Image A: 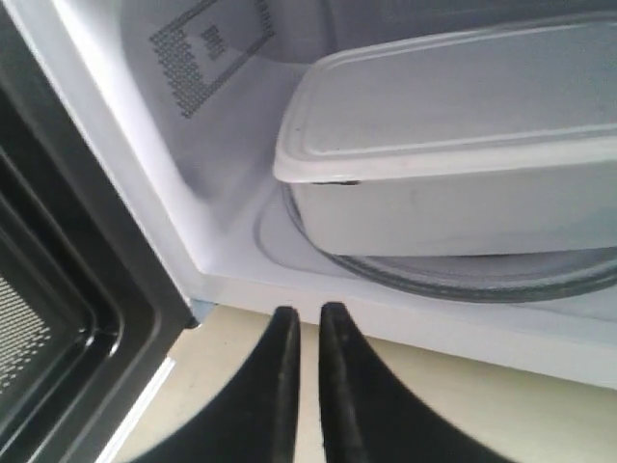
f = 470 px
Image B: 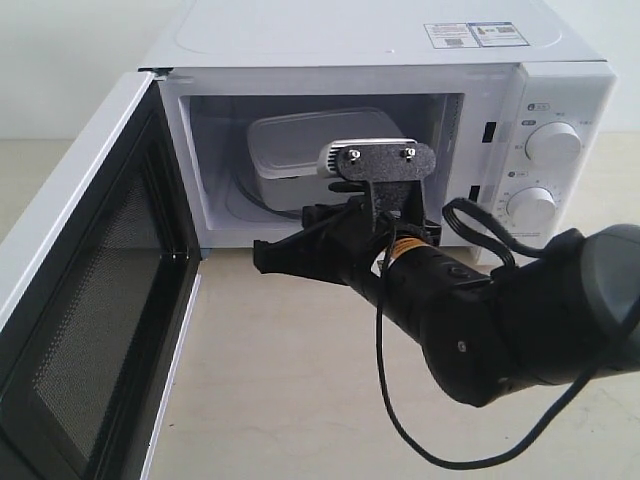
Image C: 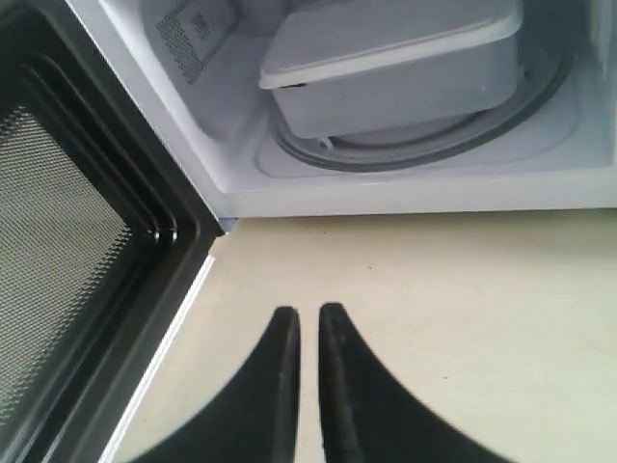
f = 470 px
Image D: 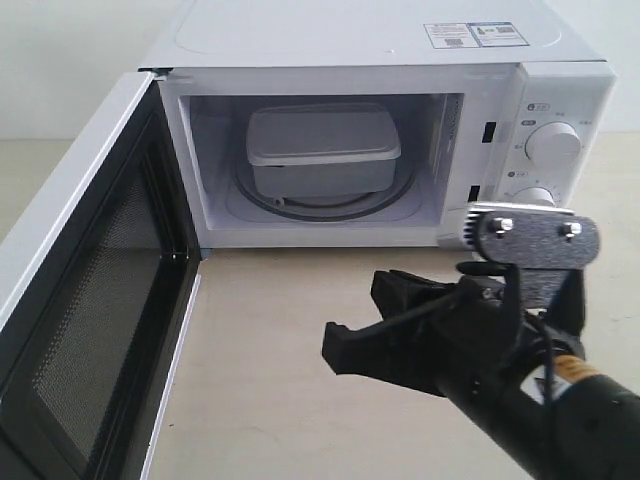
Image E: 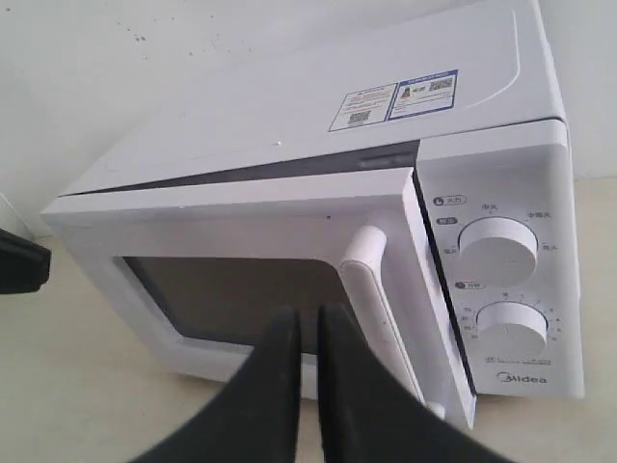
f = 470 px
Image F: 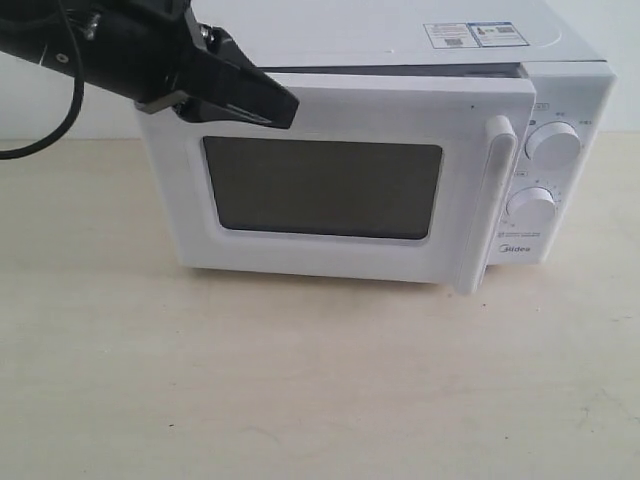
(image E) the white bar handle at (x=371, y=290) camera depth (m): 0.265
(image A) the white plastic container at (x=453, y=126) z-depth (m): 0.208
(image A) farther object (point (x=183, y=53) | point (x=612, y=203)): point (x=183, y=53)
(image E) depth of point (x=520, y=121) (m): 0.280
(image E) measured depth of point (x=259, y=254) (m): 0.362
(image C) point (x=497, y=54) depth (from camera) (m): 0.303
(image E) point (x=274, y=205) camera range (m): 0.326
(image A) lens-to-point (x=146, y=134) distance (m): 0.239
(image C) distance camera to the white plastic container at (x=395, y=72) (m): 0.321
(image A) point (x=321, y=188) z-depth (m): 0.213
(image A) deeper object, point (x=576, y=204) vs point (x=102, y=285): point (x=102, y=285)
